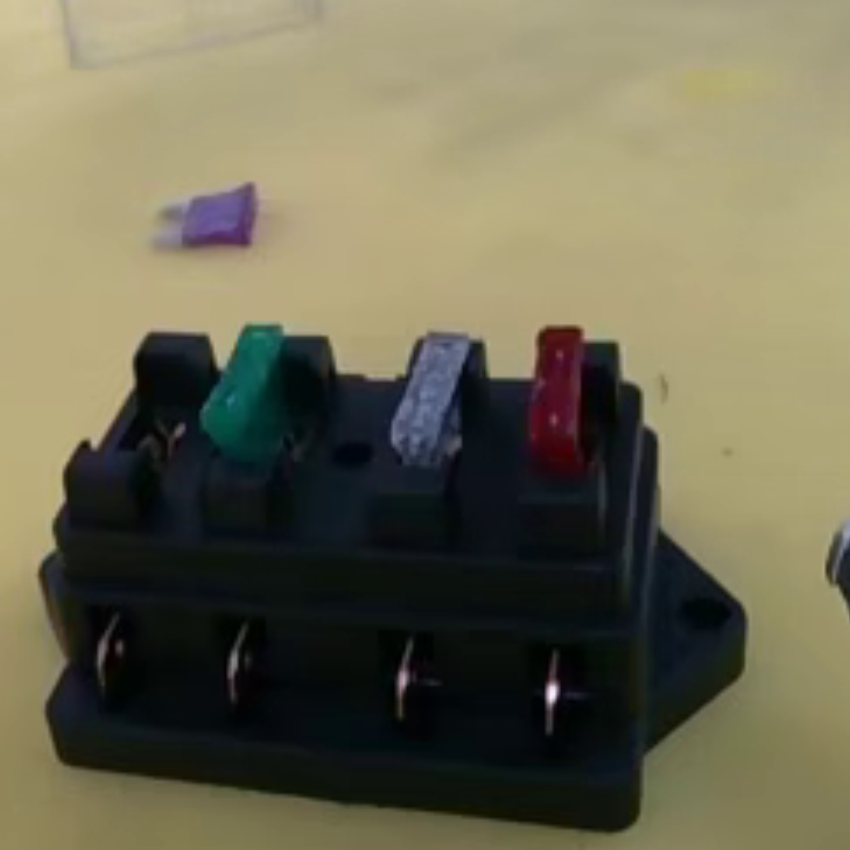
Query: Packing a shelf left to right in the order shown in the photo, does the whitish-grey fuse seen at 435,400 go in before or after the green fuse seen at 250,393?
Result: after
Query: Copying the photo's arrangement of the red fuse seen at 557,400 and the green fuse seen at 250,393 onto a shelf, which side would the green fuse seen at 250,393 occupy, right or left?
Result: left
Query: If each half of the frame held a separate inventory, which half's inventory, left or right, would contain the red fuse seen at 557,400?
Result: right
